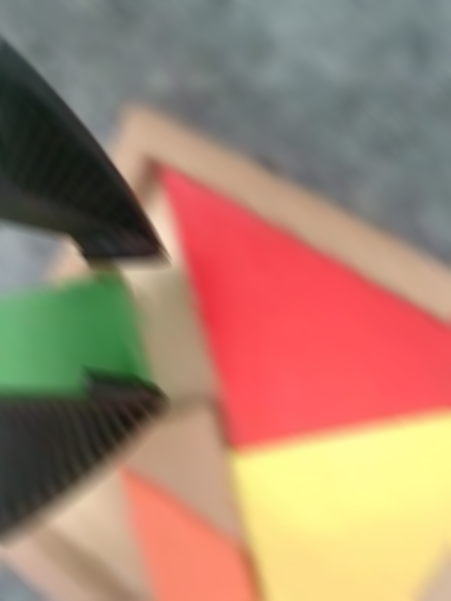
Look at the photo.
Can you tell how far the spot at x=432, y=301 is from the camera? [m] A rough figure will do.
Roughly 0.12 metres.
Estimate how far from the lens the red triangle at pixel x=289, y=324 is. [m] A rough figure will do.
Roughly 0.13 metres.
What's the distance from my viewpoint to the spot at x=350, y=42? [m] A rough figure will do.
Roughly 0.13 metres.
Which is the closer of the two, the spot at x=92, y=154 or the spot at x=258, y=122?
The spot at x=92, y=154.
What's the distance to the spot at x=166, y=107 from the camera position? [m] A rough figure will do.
Roughly 0.14 metres.
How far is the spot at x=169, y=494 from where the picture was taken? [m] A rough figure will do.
Roughly 0.13 metres.
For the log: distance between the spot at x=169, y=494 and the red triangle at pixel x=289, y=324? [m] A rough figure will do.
Roughly 0.05 metres.
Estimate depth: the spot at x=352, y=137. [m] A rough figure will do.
Roughly 0.13 metres.
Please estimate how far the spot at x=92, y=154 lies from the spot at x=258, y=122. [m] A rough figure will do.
Roughly 0.05 metres.
